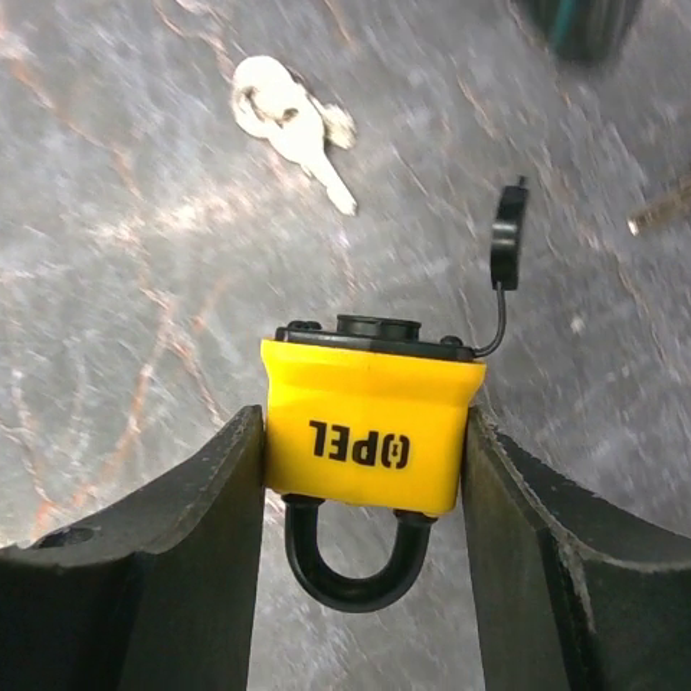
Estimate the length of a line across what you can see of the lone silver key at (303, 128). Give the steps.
Physical span ≈ 2.2 cm
Opposite edges: (280, 156), (325, 103)
Span in the image = √((325 - 280)² + (156 - 103)²) = 70 px
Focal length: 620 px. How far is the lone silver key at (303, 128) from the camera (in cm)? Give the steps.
Distance from the camera = focal length · physical span / span in the image = 620 · 2.2 / 70 = 19.5 cm
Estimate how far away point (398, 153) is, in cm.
19.6
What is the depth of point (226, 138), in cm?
20.1
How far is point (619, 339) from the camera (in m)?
0.19
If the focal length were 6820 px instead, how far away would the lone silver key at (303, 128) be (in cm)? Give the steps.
Distance from the camera = focal length · physical span / span in the image = 6820 · 2.2 / 70 = 214.3 cm
